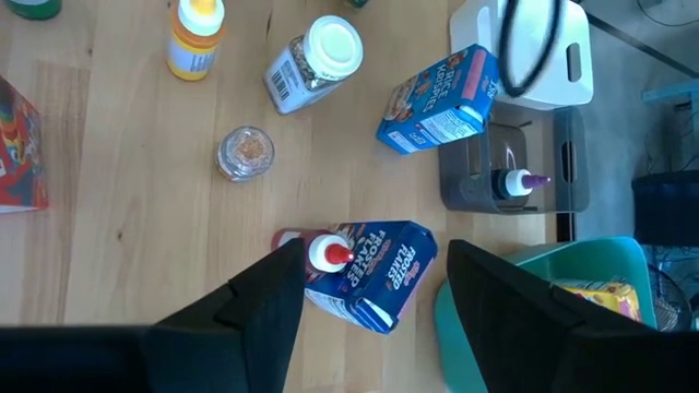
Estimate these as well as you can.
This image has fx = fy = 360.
Prompt: To avoid crossing, the arm entering from the image's left edge should take which object, the purple-tipped bottle @ (516, 181) or the red-capped bottle @ (329, 252)?
A. the red-capped bottle B. the purple-tipped bottle
Response: A

Prompt: Cutting the photo along a vertical line between the purple-tipped bottle @ (516, 181) and the red-capped bottle @ (329, 252), which half, right or left, would the purple-tipped bottle @ (516, 181) end up in?
A. left B. right
Response: B

